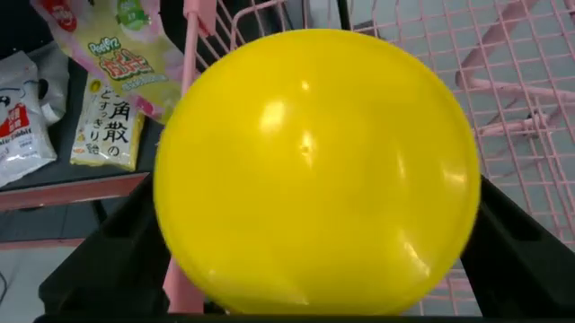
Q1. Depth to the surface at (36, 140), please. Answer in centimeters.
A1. From the viewpoint of this photo, the surface at (36, 140) is 50.2 cm away.

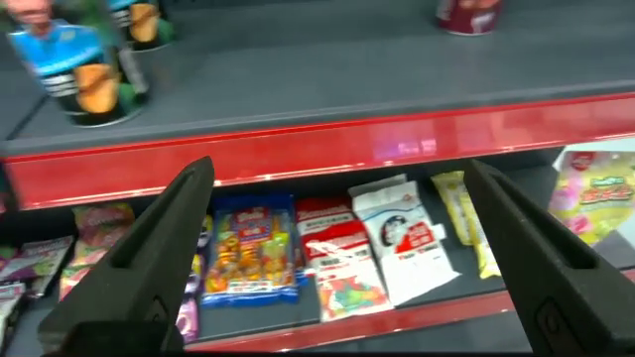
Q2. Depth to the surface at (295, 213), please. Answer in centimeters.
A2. From the viewpoint of this photo, the surface at (295, 213) is 69.1 cm away.

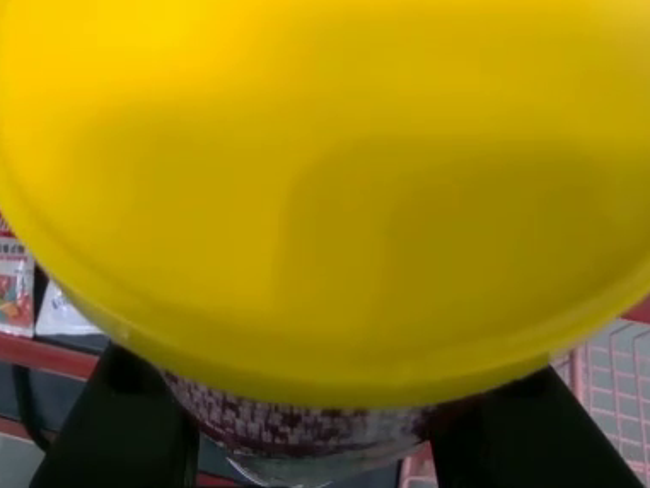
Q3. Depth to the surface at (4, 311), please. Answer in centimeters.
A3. From the viewpoint of this photo, the surface at (4, 311) is 63.9 cm away.

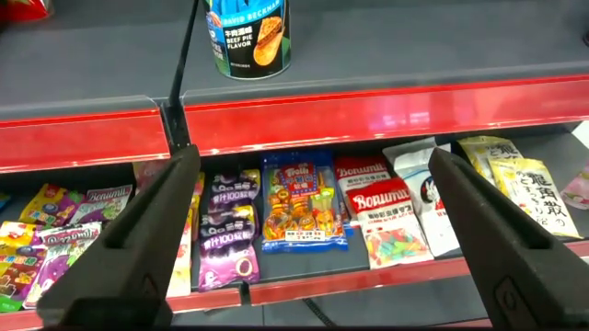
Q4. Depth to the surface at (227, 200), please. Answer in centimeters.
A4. From the viewpoint of this photo, the surface at (227, 200) is 63.6 cm away.

